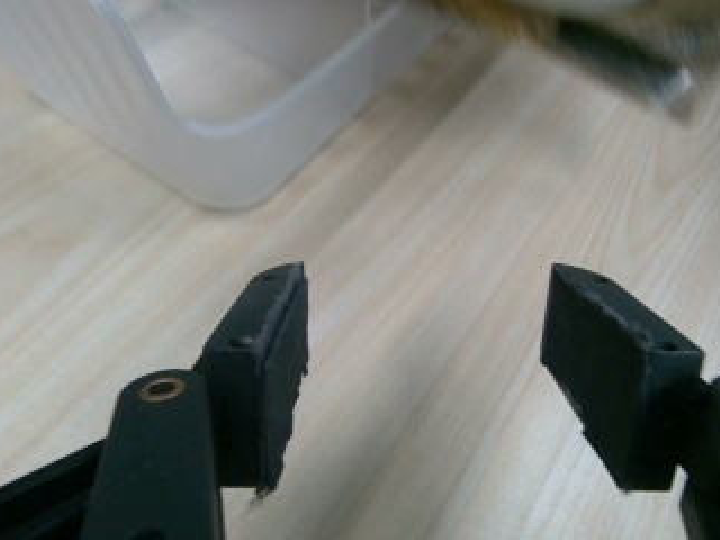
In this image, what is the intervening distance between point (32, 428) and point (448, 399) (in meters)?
0.127

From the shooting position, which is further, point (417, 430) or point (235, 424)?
point (417, 430)

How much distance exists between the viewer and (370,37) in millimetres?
176

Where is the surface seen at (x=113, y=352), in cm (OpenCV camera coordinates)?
(-8.0, 2.7, 16.2)

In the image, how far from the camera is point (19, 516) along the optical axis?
5.8 centimetres

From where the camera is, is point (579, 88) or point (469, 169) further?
point (579, 88)

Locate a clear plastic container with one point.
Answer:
(212, 102)

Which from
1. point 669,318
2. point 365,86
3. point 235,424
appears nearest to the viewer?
point 235,424

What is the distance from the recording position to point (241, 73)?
0.757 feet

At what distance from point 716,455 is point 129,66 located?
0.145 metres

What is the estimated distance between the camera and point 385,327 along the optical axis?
173 millimetres

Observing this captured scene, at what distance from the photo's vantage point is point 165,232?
186 millimetres

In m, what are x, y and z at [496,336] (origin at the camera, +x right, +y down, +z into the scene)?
(0.049, 0.024, 0.174)

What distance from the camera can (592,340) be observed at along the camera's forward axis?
0.081 meters

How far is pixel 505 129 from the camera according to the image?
0.226 meters

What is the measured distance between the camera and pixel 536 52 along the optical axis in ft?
0.844

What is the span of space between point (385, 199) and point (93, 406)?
0.413ft

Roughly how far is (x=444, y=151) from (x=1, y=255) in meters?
0.175
